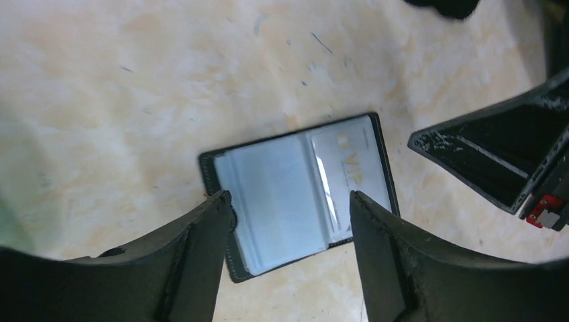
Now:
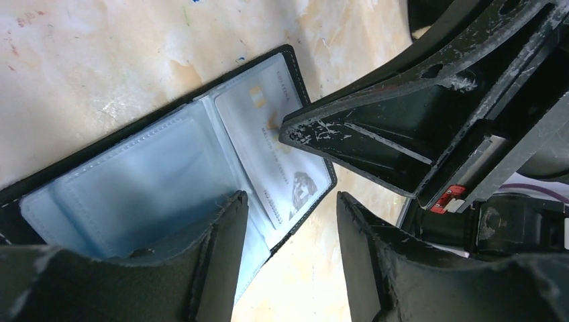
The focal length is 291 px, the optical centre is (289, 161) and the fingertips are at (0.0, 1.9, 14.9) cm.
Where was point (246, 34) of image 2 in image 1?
[335, 103]
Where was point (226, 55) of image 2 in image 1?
[319, 113]
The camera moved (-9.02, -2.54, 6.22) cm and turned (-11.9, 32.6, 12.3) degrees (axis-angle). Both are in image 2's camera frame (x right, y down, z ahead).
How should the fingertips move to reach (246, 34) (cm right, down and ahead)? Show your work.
Same point in image 1: (335, 103)
Lens distortion: small
Corrected for the turn = (335, 103) rotated by (11.9, -32.6, -12.3) degrees = (135, 36)
Parallax in x = 135 - 246 = -111 px
Pixels from centre = 135 - 289 = -154 px
Depth = (focal length · move right - pixels from centre · move ahead) / parallax = (291 · (-9.02) - (-154) · 6.22) / (-111) = (-2624.82 - (-957.88)) / (-111) = -1666.94 / (-111) = 15.0 cm
Right of the camera = (x - centre x) · depth / focal length = (246 - 289) · 15.0 / 291 = -2.2 cm
Down from the camera = (y - centre y) · depth / focal length = (34 - 161) · 15.0 / 291 = -6.5 cm
Offset = (right, down, depth) - fingertips = (-2.2, -6.5, 15.0) - (0.0, 1.9, 14.9) = (-2.2, -8.4, 0.1) cm
Would closing now pinch that exact spot? no
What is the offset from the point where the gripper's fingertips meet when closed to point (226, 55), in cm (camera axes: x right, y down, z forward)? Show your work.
Same point in image 1: (319, 113)
Lens distortion: small
Corrected for the turn = (319, 113) rotated by (11.9, -32.6, -12.3) degrees = (118, 50)
Parallax in x = 118 - 226 = -108 px
Pixels from centre = 118 - 289 = -171 px
Depth = (focal length · move right - pixels from centre · move ahead) / parallax = (291 · (-9.02) - (-171) · 6.22) / (-108) = (-2624.82 - (-1063.62)) / (-108) = -1561.2 / (-108) = 14.5 cm
Right of the camera = (x - centre x) · depth / focal length = (226 - 289) · 14.5 / 291 = -3.1 cm
Down from the camera = (y - centre y) · depth / focal length = (55 - 161) · 14.5 / 291 = -5.3 cm
Offset = (right, down, depth) - fingertips = (-3.1, -5.3, 14.5) - (0.0, 1.9, 14.9) = (-3.1, -7.2, -0.4) cm
Would closing now pinch that exact spot? no
